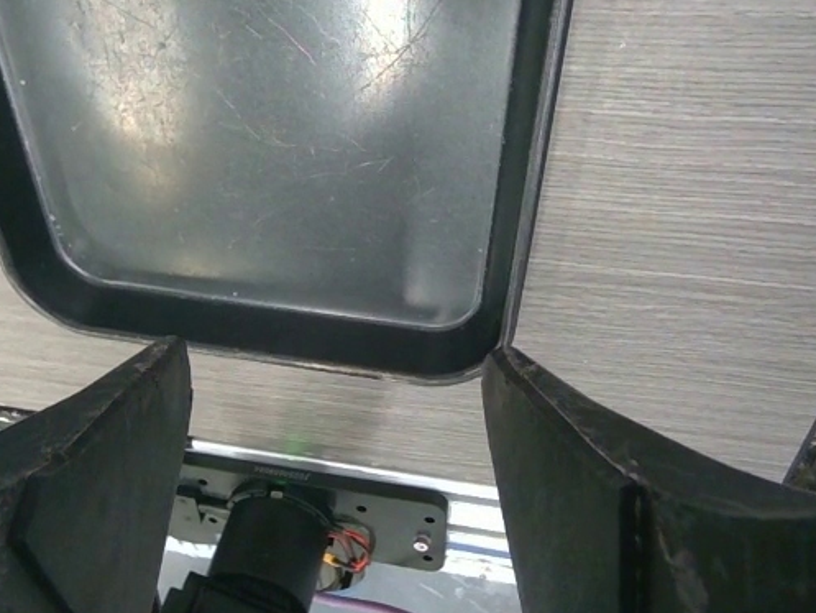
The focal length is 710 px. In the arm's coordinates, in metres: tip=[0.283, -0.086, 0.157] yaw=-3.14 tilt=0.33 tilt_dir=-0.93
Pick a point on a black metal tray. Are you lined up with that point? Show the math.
Black metal tray: pixel (243, 46)
Spot straight below the gripper: (418, 96)
Error right in the image ≈ -0.068 m
Error up in the image ≈ 0.015 m
Image right, in the arm's axes = (cos(yaw), sin(yaw)) = (cos(-3.14), sin(-3.14)) = (-1.000, -0.002)
Image up, in the arm's axes = (-sin(yaw), cos(yaw)) = (0.002, -1.000)
Move = error right · image right + error up · image up = -0.068 · (-1.000, -0.002) + 0.015 · (0.002, -1.000) = (0.068, -0.015) m
Target = tip + move = (0.283, -0.086) + (0.068, -0.015) = (0.351, -0.101) m
Length of the move = √(0.068² + (-0.015)²) = 0.070 m
Lined up (within 0.02 m)? 0.070 ≥ 0.02, so no
